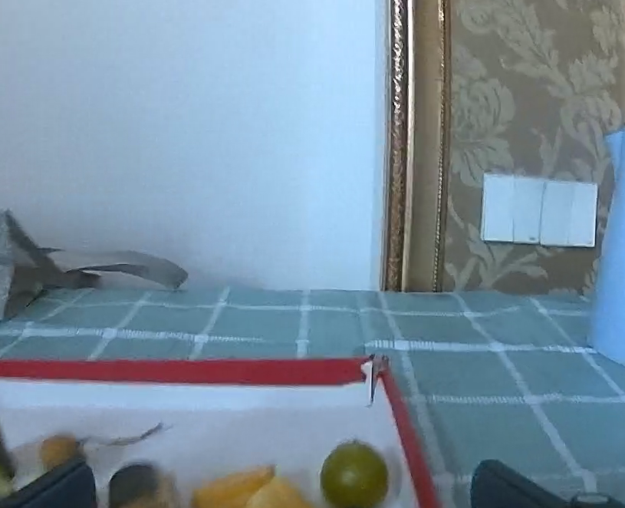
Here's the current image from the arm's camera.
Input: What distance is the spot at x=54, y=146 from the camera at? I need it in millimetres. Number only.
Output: 800
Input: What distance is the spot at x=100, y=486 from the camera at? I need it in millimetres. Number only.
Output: 279
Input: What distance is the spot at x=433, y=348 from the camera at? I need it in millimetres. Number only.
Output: 505
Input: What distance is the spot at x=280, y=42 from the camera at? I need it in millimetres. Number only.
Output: 782
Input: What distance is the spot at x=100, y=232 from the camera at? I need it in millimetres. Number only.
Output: 825
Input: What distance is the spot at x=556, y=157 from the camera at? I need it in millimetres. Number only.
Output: 729
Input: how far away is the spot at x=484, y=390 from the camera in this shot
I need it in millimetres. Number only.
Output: 421
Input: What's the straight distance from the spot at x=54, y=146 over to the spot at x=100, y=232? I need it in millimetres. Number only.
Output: 153
